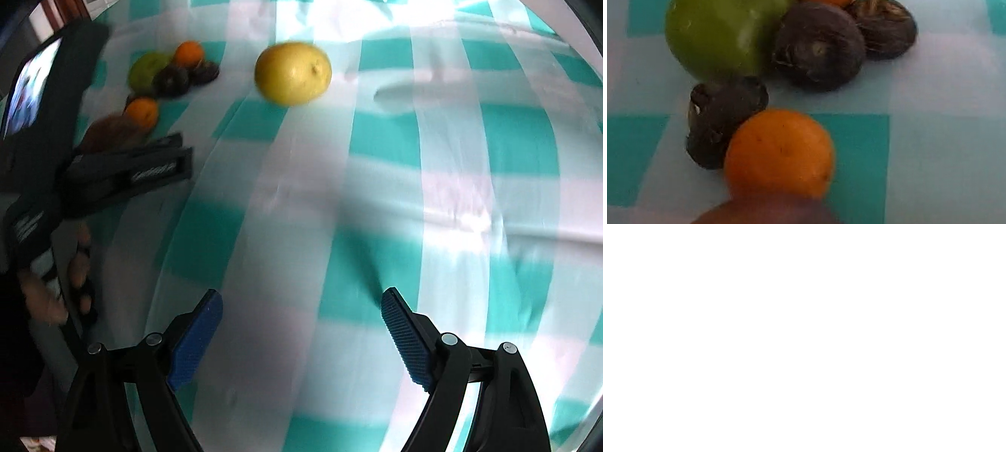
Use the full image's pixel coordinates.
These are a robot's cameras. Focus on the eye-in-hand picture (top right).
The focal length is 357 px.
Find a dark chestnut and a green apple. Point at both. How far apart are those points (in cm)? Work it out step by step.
Dark chestnut: pixel (720, 124), depth: about 12.8 cm
Green apple: pixel (726, 20), depth: about 14.5 cm
Offset in the image plane: about 4.6 cm
Depth offset = 14.5 - 12.8 = 1.7 cm
Distance = sqrt(offset in the image plane^2 + depth offset^2) = sqrt(4.6^2 + 1.7^2) = 4.9 cm
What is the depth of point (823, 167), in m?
0.115
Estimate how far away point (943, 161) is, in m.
0.135
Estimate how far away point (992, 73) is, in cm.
15.5
